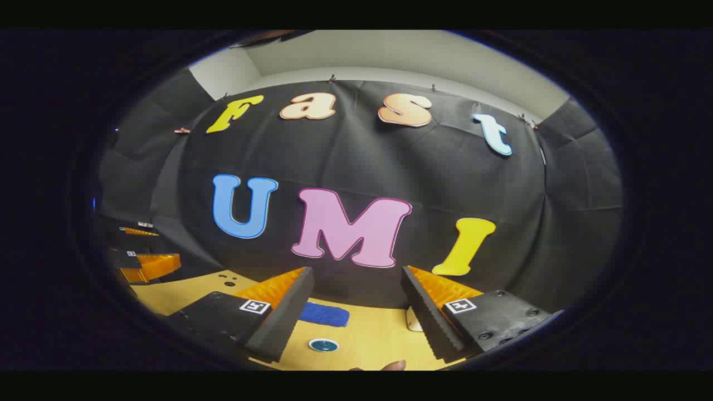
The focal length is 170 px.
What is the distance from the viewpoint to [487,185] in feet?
1.585

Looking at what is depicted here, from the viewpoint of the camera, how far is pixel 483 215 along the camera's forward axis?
19.49 inches

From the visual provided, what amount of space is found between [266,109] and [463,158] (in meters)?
0.879

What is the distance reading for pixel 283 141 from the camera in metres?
0.535

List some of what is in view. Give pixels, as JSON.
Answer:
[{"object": "round blue coaster", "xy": [323, 345]}]

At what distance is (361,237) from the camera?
550mm

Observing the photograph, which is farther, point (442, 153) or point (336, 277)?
point (336, 277)

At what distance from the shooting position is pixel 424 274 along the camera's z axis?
119mm

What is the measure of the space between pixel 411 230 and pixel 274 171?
21.35 inches

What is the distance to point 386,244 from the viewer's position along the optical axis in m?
0.548

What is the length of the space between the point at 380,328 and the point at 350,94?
111.9 cm

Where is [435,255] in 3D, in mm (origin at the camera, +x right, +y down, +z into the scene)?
(283, 169, 539)

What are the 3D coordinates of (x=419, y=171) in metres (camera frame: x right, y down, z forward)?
(0.208, -0.162, 0.521)

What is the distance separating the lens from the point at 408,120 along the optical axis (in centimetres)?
50.2

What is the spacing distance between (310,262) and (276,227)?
0.620ft

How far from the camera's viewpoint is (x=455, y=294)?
0.265 ft
